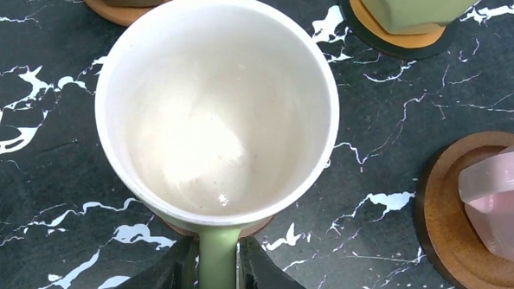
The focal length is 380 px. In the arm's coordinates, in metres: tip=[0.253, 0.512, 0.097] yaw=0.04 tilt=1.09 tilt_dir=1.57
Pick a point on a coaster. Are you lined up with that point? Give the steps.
Coaster: at (486, 275)
Where the gripper would land, going straight down: (214, 243)
Offset right in the image ≈ 0.170 m
Offset up in the image ≈ -0.013 m
Image right, in the arm's axes = (cos(yaw), sin(yaw)) = (cos(0.04), sin(0.04)) = (0.999, 0.040)
Image up, in the arm's axes = (-sin(yaw), cos(yaw)) = (-0.040, 0.999)
Move = offset right × image right + offset up × image up = 0.170 × (0.999, 0.040) + (-0.013) × (-0.040, 0.999) = (0.170, -0.006) m
Goal = tip + move = (0.253, 0.512) + (0.170, -0.006) = (0.423, 0.506) m
Length of the move = √(0.170² + (-0.006)²) = 0.170 m
Lined up (within 0.02 m)? 0.170 ≥ 0.02, so no
